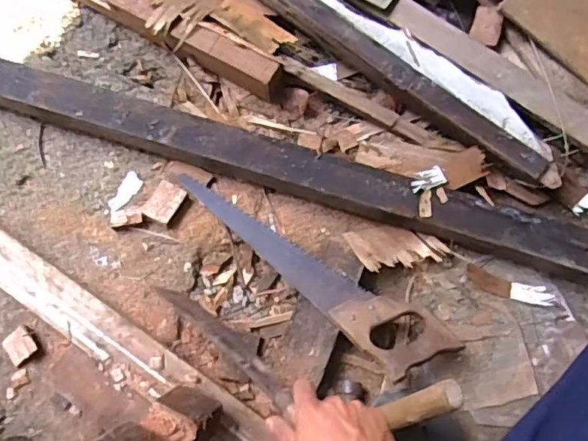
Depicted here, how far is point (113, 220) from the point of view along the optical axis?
30.36 inches

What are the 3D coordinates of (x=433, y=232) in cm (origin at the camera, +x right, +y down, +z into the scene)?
(18.4, 1.5, 72.2)

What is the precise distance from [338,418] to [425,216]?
332mm

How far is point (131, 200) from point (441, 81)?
462 millimetres

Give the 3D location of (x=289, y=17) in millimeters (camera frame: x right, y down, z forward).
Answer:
(-6, -297, 806)

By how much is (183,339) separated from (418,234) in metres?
0.349

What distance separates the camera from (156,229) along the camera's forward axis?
775 millimetres

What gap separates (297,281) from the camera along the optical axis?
2.277 feet

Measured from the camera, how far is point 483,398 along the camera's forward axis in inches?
27.68

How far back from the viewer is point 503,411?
2.302ft

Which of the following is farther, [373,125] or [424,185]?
[373,125]

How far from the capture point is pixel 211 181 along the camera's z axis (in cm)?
78.8

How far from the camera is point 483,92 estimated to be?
73.6 centimetres

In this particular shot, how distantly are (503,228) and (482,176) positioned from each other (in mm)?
78

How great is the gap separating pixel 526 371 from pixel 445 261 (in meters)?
0.171

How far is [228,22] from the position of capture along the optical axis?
80.8 centimetres

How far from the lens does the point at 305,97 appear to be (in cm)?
81.5

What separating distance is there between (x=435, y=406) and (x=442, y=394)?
0.017 meters

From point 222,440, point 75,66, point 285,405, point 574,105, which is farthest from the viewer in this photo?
point 75,66

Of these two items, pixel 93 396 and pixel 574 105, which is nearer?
pixel 93 396

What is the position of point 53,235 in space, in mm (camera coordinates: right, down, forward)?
(-338, 20, 779)

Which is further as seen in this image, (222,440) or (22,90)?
(22,90)

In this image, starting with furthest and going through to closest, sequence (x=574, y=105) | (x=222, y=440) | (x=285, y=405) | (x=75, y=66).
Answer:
(x=75, y=66)
(x=574, y=105)
(x=222, y=440)
(x=285, y=405)
